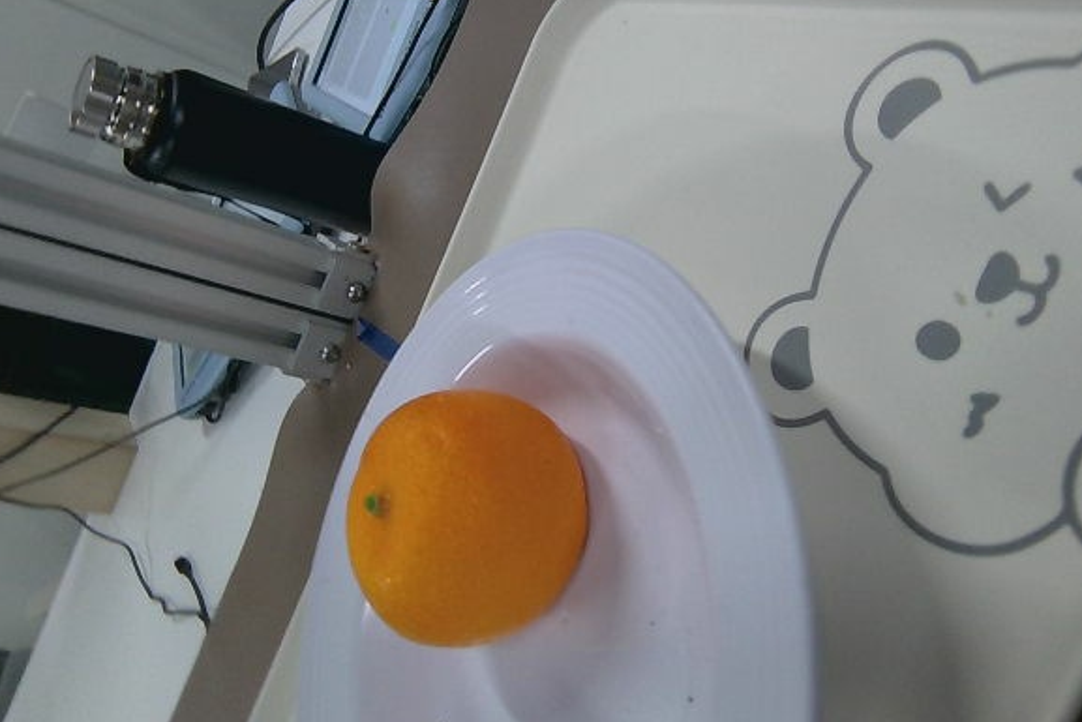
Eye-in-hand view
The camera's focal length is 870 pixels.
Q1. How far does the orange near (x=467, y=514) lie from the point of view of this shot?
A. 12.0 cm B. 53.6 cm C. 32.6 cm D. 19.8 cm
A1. D

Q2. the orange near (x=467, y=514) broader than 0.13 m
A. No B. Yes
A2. A

